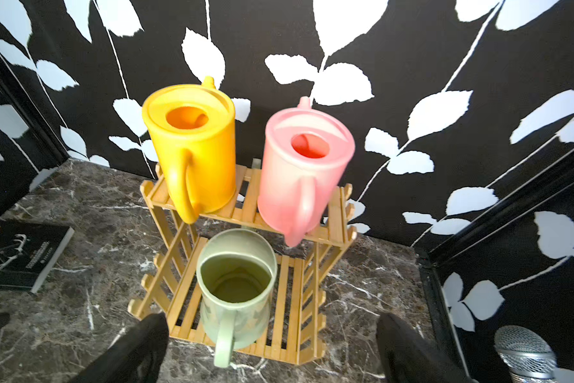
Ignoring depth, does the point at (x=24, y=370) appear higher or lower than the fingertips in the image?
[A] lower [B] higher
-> A
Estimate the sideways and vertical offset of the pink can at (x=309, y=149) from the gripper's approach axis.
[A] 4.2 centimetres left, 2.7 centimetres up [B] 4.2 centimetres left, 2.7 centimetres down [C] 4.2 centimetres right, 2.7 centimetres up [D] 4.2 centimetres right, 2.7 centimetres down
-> C
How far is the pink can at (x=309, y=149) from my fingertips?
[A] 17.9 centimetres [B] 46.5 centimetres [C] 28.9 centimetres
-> A
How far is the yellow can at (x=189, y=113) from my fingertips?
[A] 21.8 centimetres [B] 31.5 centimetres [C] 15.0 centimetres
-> A
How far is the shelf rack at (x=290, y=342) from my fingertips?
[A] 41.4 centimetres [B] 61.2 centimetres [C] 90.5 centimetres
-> A
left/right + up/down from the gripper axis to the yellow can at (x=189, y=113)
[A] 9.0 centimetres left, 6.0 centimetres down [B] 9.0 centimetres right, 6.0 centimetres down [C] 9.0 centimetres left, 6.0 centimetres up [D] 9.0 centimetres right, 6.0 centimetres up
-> C
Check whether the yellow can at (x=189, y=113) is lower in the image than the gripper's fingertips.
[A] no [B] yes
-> A
